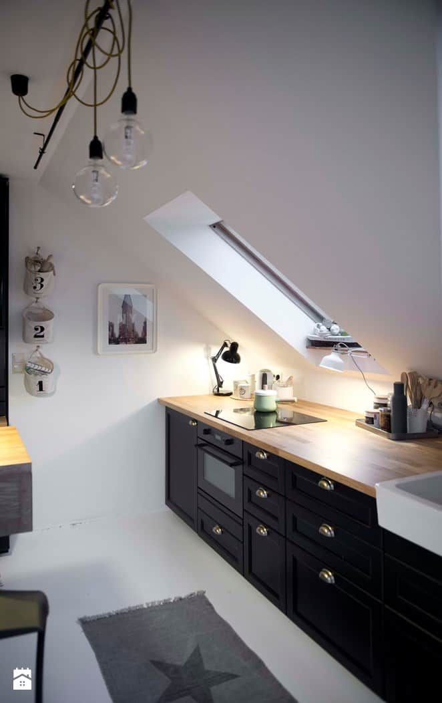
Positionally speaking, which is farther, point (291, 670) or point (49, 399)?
point (49, 399)

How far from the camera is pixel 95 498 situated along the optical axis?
3.73m

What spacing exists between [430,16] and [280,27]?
15.1 inches

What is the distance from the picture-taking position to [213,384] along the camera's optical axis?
4.09 meters

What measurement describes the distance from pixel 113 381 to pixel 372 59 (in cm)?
285

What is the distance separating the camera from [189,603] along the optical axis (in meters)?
2.63

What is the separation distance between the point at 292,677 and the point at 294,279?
173 cm

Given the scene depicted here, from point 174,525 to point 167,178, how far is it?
237 centimetres

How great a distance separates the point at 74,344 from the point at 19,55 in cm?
208

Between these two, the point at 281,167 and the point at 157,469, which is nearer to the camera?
the point at 281,167

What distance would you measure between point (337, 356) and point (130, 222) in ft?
4.93

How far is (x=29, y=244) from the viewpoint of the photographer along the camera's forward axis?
3.42m

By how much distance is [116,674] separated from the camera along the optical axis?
210 cm

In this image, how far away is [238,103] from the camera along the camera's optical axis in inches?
67.6

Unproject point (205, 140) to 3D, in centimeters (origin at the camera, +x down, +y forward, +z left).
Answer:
(-81, 202, 6)

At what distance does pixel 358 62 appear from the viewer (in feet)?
4.43

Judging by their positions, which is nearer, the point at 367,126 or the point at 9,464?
the point at 367,126

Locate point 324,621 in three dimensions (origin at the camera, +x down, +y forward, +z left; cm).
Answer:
(108, 211, -42)

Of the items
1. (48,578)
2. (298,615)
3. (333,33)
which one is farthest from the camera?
(48,578)

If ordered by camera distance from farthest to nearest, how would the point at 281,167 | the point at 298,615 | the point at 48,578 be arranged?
1. the point at 48,578
2. the point at 298,615
3. the point at 281,167

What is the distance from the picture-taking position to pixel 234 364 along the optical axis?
412 centimetres

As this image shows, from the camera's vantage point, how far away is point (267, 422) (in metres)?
2.93

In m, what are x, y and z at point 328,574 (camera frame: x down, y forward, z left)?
(0.88, 2.06, -0.42)
